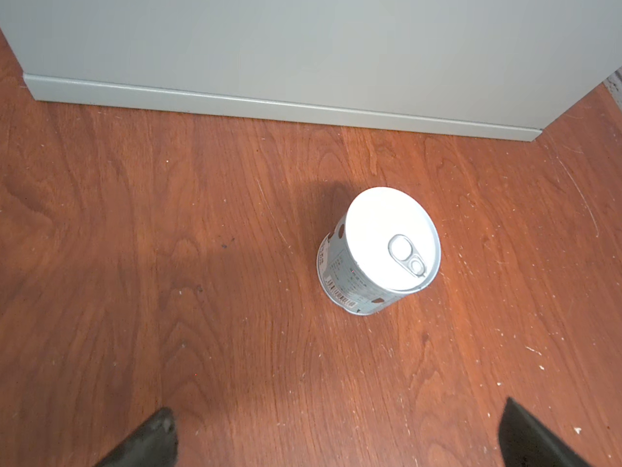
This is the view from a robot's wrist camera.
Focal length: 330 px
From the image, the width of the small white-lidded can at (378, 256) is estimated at 0.071 m.
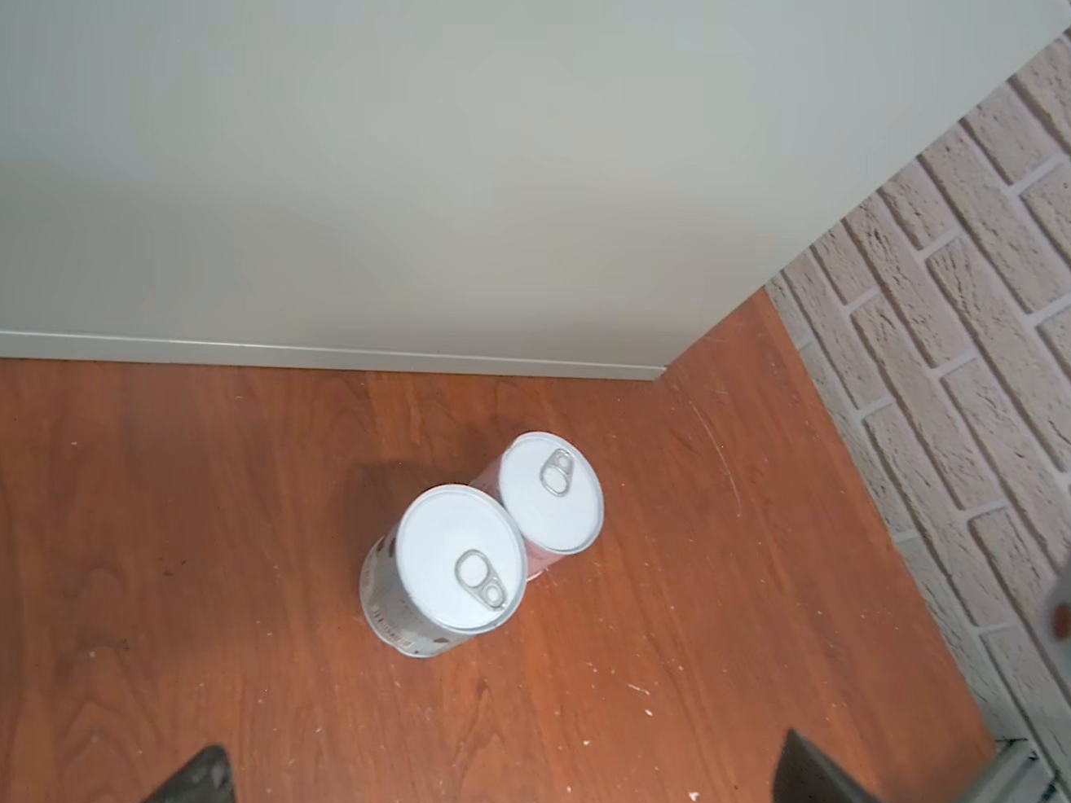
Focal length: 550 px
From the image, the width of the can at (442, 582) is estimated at 0.094 m.
